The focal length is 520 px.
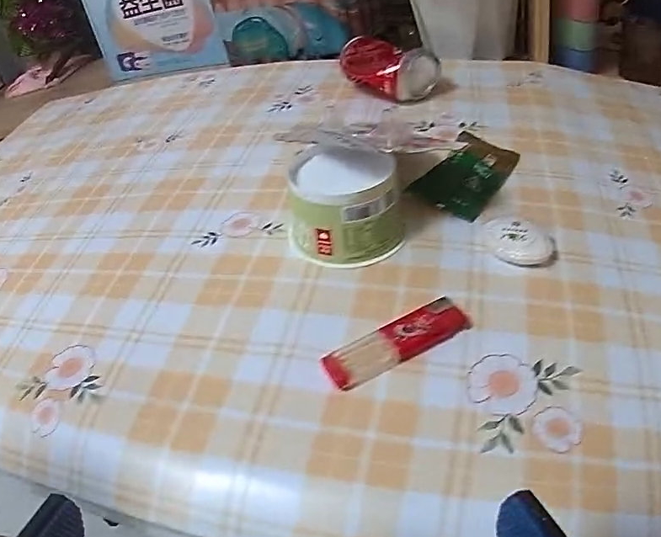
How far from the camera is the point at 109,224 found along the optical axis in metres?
0.43

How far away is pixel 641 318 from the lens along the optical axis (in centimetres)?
28.3

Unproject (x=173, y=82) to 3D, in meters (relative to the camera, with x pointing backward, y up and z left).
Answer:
(-0.698, 0.278, 0.220)

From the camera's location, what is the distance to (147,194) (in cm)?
45.8

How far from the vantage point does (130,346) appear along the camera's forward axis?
0.32 metres

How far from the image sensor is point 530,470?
0.735ft

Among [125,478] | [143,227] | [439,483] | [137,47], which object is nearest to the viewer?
[439,483]

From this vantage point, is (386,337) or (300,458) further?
(386,337)

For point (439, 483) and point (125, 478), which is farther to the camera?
point (125, 478)

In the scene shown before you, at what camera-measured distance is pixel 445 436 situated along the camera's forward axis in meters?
0.24

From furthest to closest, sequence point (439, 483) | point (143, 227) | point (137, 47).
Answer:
point (137, 47), point (143, 227), point (439, 483)

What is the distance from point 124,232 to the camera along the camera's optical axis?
416mm

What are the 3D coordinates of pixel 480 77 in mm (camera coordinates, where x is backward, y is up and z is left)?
(-565, 228, -176)

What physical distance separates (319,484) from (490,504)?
0.08 m

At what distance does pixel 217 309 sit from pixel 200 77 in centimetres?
47.5

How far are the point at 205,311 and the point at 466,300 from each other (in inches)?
6.54

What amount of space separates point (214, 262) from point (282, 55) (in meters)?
0.44

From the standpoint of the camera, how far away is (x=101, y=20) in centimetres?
78.4

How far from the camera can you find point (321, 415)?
262mm

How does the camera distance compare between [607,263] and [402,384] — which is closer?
[402,384]

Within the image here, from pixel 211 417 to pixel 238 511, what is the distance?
0.183 ft

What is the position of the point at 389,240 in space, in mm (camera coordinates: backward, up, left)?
(-346, 19, -39)

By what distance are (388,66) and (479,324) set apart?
1.017ft
